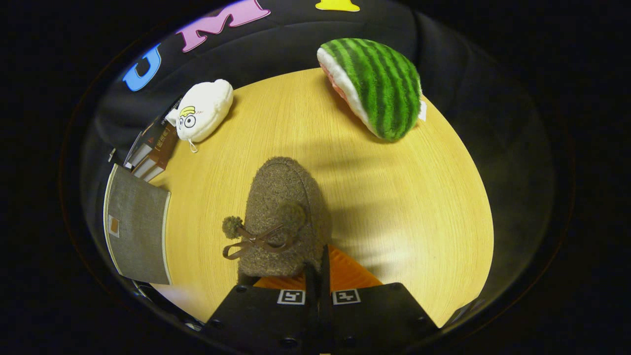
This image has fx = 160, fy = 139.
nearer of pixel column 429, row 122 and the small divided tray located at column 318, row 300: no small divided tray visible
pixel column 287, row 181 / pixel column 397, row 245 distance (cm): 14.3
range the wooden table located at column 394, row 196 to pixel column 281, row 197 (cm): 13.0
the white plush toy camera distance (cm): 24.4
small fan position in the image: can't see any small fan
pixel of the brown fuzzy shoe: column 284, row 207
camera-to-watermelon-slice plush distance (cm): 15.5
